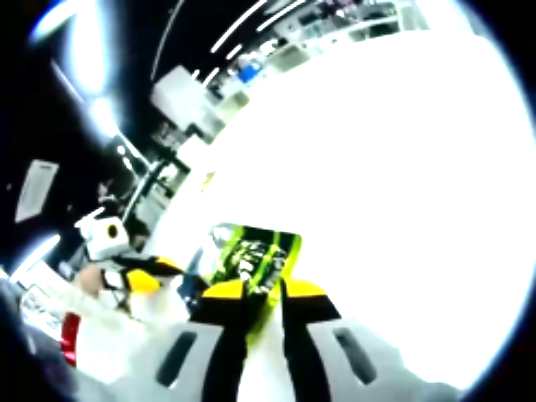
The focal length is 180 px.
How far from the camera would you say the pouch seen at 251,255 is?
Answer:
15.4 cm.
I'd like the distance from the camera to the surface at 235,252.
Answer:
The depth is 17.1 cm.
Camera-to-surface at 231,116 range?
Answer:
The depth is 328.2 cm.
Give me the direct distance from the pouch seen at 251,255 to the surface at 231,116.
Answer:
Close to 366.6 cm.
